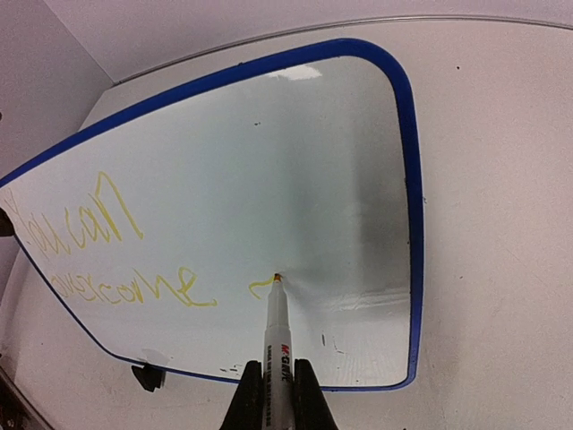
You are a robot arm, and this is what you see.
Which is the far one, the short new stroke at (260, 285) or the white marker at (276, 336)? Reply in plain English. Answer: The short new stroke.
I want to know how far the short new stroke at (260, 285) is from the white marker at (276, 336). (in cm) Reply in plain English. Answer: That's roughly 4.8cm.
Is the spot at pixel (327, 33) more distant from the camera than 30cm? Answer: yes
How much larger is the depth of the spot at pixel (297, 357) than that of the spot at pixel (242, 236), in cm? Reply in plain English. Answer: The spot at pixel (297, 357) is farther by 4.6cm.
Q: distance between the spot at pixel (444, 136) and the spot at pixel (146, 231), in cm? Reply in plain English. Answer: That's roughly 29.5cm.
Tell me if the spot at pixel (146, 231) is nearer to the camera than 40cm. Answer: yes
What's the depth to the spot at pixel (376, 38), in cm? Reply in plain English. Answer: Its depth is about 40.8cm.
